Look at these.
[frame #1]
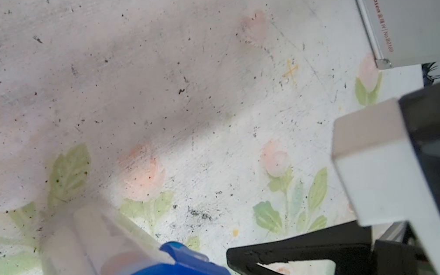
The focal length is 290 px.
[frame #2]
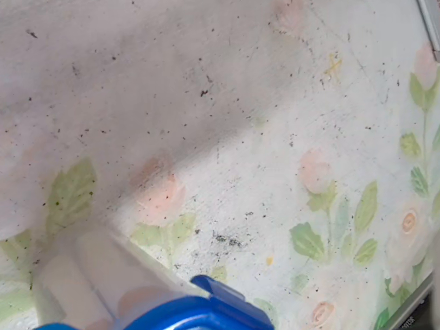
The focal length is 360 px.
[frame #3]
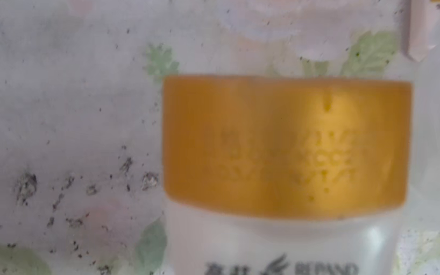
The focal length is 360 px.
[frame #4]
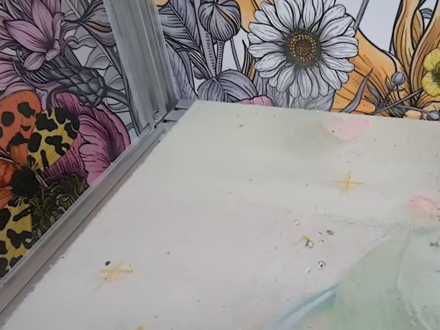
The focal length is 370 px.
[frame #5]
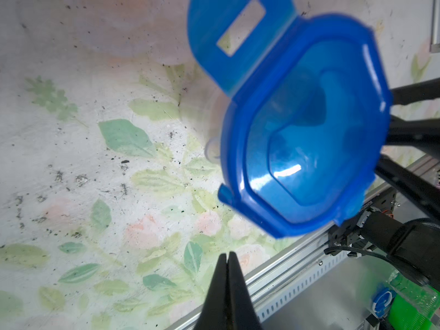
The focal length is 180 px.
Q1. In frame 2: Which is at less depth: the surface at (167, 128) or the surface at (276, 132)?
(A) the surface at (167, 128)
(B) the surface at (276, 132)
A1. A

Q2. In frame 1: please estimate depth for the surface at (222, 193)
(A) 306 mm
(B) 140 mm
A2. A

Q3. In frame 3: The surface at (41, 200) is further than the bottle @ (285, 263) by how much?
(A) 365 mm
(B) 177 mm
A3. B

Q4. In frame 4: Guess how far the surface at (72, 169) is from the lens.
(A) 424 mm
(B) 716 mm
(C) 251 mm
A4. A

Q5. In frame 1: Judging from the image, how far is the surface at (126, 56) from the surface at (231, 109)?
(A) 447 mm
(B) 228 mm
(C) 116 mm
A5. C

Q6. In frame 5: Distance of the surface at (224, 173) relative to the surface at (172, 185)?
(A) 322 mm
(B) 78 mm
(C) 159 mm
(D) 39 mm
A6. C

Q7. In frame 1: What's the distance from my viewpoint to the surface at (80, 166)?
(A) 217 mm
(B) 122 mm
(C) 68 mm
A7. A

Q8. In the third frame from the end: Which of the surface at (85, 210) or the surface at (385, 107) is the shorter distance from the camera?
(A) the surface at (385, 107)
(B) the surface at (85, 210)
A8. A

